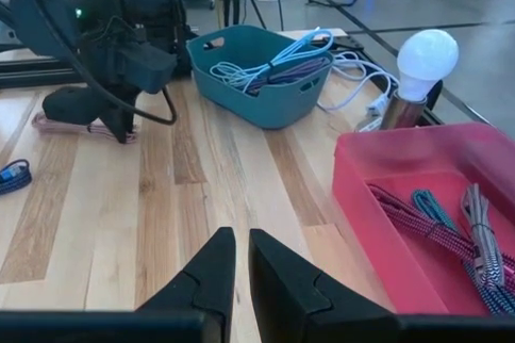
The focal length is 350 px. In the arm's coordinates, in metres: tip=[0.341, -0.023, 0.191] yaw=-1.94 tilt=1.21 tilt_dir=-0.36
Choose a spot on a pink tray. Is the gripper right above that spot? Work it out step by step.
Pink tray: pixel (438, 159)
Spot straight below the gripper: below the image
Offset right in the image ≈ 0.267 m
Offset up in the image ≈ 0.268 m
Image right, in the arm's axes = (cos(yaw), sin(yaw)) = (cos(-1.94), sin(-1.94)) = (-0.361, -0.933)
Image up, in the arm's axes = (-sin(yaw), cos(yaw)) = (0.933, -0.361)
Move = offset right × image right + offset up × image up = 0.267 × (-0.361, -0.933) + 0.268 × (0.933, -0.361) = (0.154, -0.346) m
Target = tip + move = (0.341, -0.023) + (0.154, -0.346) = (0.495, -0.369) m
Distance to move = √(0.154² + (-0.346)²) = 0.379 m
Lined up (within 0.02 m)? 0.379 ≥ 0.02, so no
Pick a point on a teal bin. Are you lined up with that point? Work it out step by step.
Teal bin: pixel (273, 108)
Spot straight below the gripper: below the image
Offset right in the image ≈ 0.074 m
Offset up in the image ≈ 0.354 m
Image right, in the arm's axes = (cos(yaw), sin(yaw)) = (cos(-1.94), sin(-1.94)) = (-0.361, -0.933)
Image up, in the arm's axes = (-sin(yaw), cos(yaw)) = (0.933, -0.361)
Move = offset right × image right + offset up × image up = 0.074 × (-0.361, -0.933) + 0.354 × (0.933, -0.361) = (0.304, -0.197) m
Target = tip + move = (0.341, -0.023) + (0.304, -0.197) = (0.645, -0.220) m
Distance to move = √(0.304² + (-0.197)²) = 0.362 m
Lined up (within 0.02 m)? 0.362 ≥ 0.02, so no
